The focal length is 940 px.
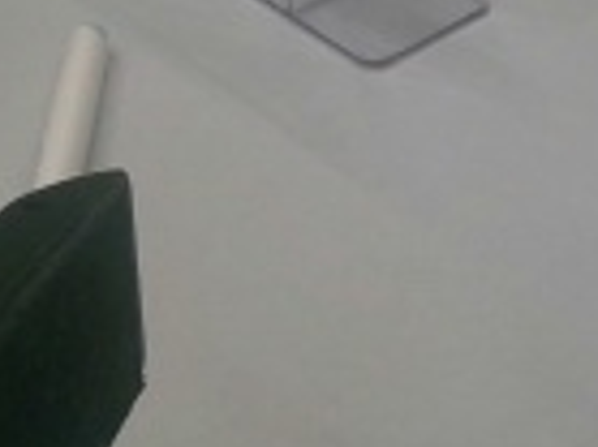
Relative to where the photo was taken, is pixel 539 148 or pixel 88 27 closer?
pixel 539 148

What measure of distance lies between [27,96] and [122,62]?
0.032 metres

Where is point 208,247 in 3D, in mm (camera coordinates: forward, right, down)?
(250, -23, 6)

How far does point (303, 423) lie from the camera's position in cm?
21.1

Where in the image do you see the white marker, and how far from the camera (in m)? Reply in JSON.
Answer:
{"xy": [75, 105], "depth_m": 0.280}

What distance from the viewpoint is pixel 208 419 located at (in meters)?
0.213

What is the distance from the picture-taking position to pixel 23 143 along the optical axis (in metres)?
0.282

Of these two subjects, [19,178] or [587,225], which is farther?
[19,178]

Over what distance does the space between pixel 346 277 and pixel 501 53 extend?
4.34 inches

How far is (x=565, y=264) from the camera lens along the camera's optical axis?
0.780 feet

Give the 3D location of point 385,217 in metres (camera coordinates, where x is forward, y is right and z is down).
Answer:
(0.254, 0.024, -0.002)

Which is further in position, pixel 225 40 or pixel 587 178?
pixel 225 40

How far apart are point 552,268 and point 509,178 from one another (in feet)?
0.116

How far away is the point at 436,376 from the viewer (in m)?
0.217

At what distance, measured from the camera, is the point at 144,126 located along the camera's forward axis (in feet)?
0.936

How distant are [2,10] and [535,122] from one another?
7.47 inches

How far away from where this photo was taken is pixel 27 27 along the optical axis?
1.072 feet

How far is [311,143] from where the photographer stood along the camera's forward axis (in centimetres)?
27.6
